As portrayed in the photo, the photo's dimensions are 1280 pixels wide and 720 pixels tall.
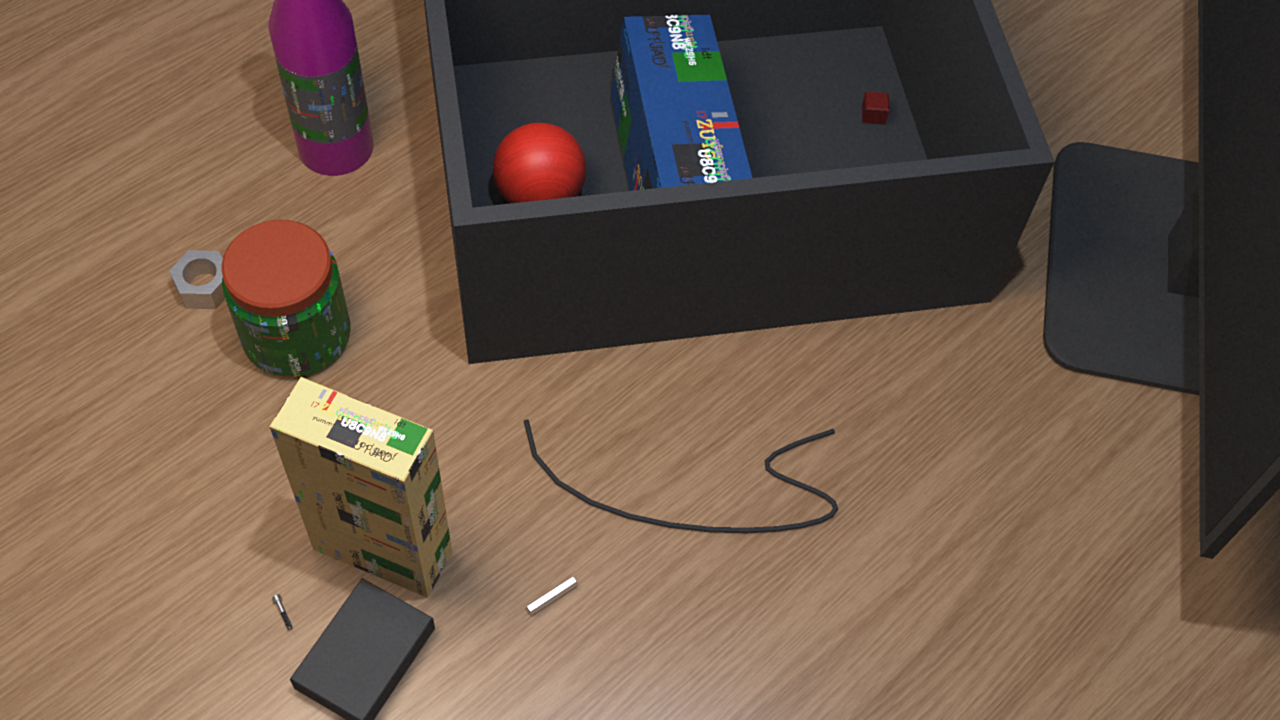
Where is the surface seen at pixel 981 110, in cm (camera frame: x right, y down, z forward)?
(24.7, -18.0, 106.0)

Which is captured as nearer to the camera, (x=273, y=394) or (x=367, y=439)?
(x=367, y=439)

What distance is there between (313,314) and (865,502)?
1.326ft

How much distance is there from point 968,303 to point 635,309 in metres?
0.264

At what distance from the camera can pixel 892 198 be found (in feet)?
3.221

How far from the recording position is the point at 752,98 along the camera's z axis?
1213 millimetres

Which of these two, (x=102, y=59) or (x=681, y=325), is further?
(x=102, y=59)

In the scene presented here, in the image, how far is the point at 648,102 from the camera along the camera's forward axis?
1.083m

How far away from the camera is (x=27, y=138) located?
45.71 inches

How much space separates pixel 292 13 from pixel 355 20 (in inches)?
8.98

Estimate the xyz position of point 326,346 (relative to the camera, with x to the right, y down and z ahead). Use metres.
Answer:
(-0.222, -0.010, 1.040)

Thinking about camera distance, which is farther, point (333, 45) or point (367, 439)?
point (333, 45)

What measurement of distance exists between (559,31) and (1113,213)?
0.469 metres

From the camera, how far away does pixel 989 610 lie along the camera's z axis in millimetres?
991

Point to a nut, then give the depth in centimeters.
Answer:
(193, 269), 109.2 centimeters

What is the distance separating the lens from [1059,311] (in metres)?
1.109

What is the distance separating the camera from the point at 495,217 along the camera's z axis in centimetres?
93.2

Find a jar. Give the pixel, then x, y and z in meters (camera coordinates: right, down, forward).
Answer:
(285, 298), at (-0.238, -0.041, 0.983)

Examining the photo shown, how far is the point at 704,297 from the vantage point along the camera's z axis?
3.439 feet
